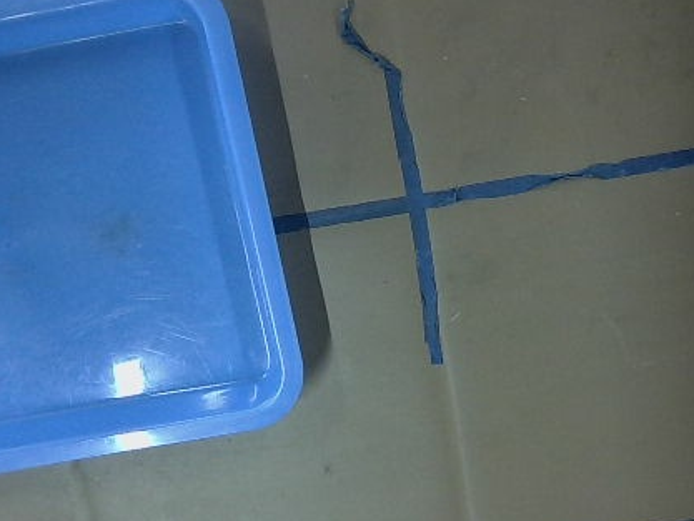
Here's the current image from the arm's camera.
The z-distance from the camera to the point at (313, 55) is 454 mm.
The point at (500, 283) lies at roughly 466 mm from the camera.
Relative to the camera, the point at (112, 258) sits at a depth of 485 mm.
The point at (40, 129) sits 475 mm from the camera.
